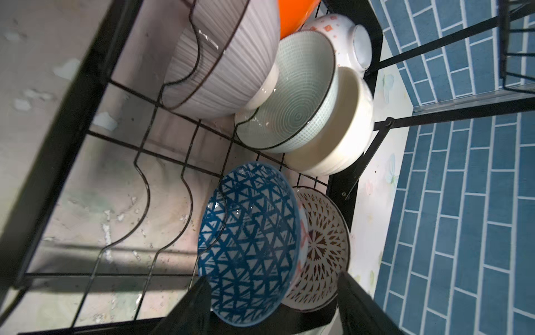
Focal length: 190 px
Horizontally, the racked blue bowl at (x=248, y=232) is offset from the gripper to the left.
